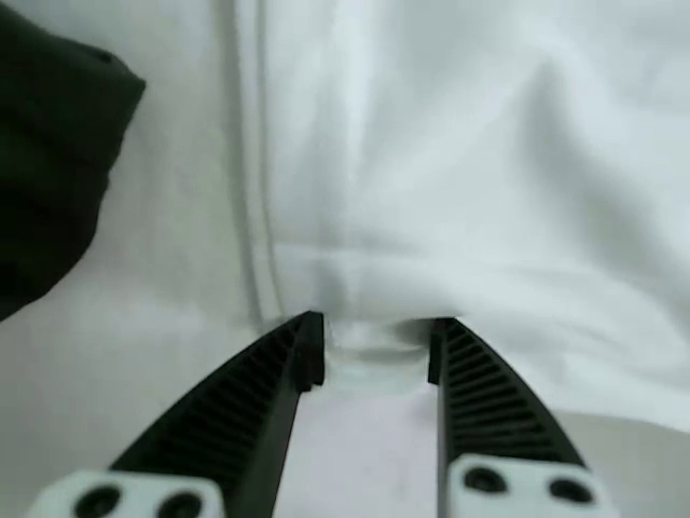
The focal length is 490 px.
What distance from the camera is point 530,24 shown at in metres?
0.098

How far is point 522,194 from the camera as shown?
4.46 inches

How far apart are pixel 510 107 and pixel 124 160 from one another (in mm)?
85

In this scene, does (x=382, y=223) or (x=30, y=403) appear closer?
(x=382, y=223)

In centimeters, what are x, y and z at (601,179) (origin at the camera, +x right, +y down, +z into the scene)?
(5.8, -1.8, 11.0)

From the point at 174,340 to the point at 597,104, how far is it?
0.115m

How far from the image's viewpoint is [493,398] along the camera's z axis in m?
0.095

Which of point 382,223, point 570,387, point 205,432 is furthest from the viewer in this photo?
point 570,387

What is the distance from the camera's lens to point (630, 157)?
108 millimetres

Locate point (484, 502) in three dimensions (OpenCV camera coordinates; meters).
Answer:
(0.020, 0.035, 0.070)

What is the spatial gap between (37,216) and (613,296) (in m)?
0.134

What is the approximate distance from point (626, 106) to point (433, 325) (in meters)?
0.065

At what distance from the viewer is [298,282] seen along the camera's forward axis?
0.396 ft

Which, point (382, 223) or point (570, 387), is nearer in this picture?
point (382, 223)

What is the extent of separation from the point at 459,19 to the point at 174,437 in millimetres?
96

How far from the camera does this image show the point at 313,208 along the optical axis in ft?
0.369

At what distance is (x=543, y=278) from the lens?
0.400 ft

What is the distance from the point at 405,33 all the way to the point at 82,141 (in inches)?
2.60

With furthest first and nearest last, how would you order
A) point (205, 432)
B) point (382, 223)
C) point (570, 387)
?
point (570, 387)
point (382, 223)
point (205, 432)

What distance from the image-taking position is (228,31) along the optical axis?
0.097 metres

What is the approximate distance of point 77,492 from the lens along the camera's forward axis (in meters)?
0.071

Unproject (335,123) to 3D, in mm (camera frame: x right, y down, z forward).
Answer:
(-2, -29, 104)

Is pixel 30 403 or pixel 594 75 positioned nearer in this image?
pixel 594 75
